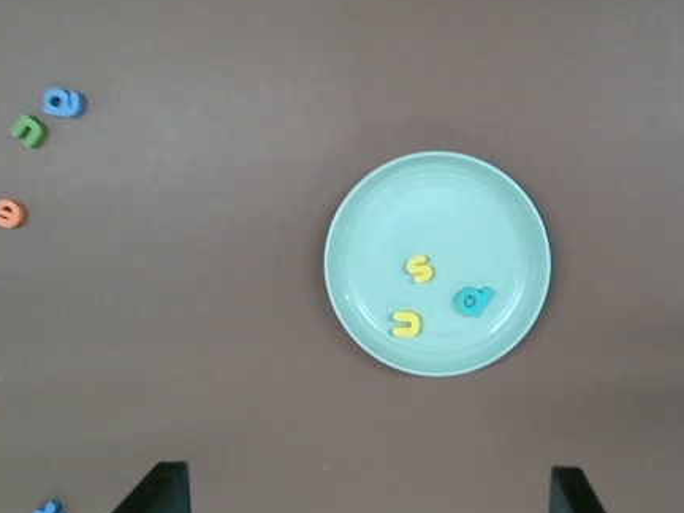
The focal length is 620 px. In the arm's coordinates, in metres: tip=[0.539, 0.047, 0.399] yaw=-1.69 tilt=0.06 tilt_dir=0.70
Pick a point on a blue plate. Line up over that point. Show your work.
Blue plate: pixel (448, 208)
Where the gripper would land: (420, 291)
Offset right in the image ~ 0.026 m
Offset up in the image ~ 0.075 m
Image right, in the arm's axes = (cos(yaw), sin(yaw)) = (cos(-1.69), sin(-1.69)) = (-0.119, -0.993)
Image up, in the arm's axes = (-sin(yaw), cos(yaw)) = (0.993, -0.119)
Move = offset right * image right + offset up * image up = 0.026 * (-0.119, -0.993) + 0.075 * (0.993, -0.119) = (0.071, -0.035) m
Goal = tip + move = (0.539, 0.047) + (0.071, -0.035) = (0.610, 0.012) m
Length of the move = sqrt(0.071**2 + (-0.035)**2) = 0.079 m
Already lined up (within 0.02 m)? 0.079 >= 0.02, so no
